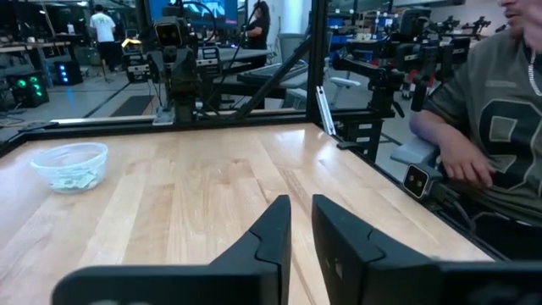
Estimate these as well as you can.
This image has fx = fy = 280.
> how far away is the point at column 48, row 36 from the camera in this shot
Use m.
3.727 m
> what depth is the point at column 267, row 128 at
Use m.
0.772 m
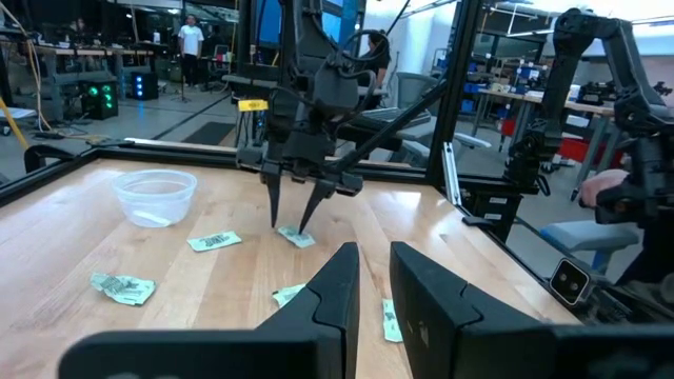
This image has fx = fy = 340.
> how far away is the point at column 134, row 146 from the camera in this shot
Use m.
0.756 m
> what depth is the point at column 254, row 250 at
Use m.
0.450 m
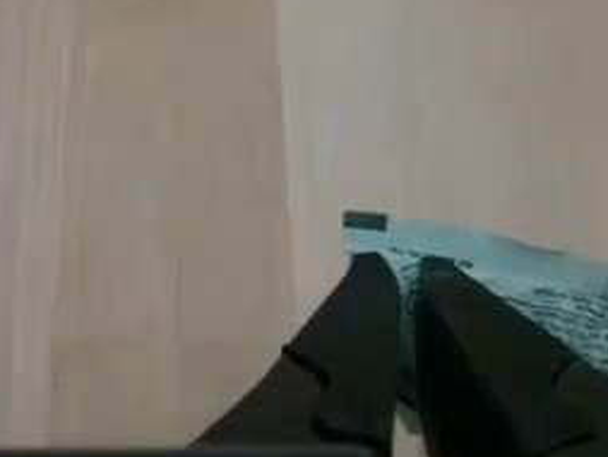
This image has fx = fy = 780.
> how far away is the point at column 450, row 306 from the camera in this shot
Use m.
0.089 m
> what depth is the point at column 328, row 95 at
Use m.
0.177 m
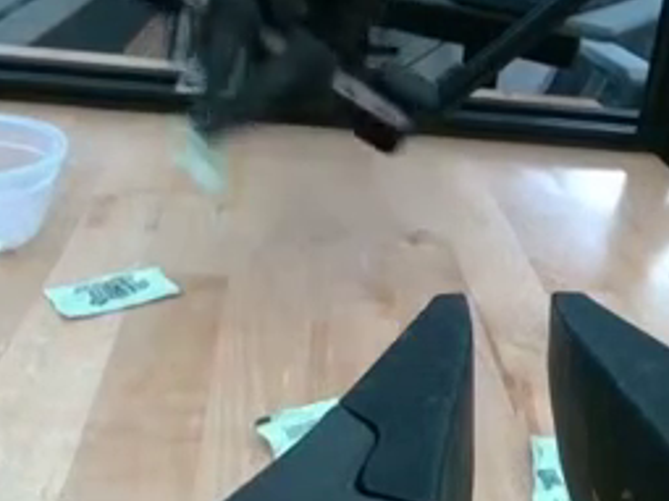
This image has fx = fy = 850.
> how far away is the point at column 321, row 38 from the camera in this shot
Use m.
0.444 m
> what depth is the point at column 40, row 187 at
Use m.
0.508 m
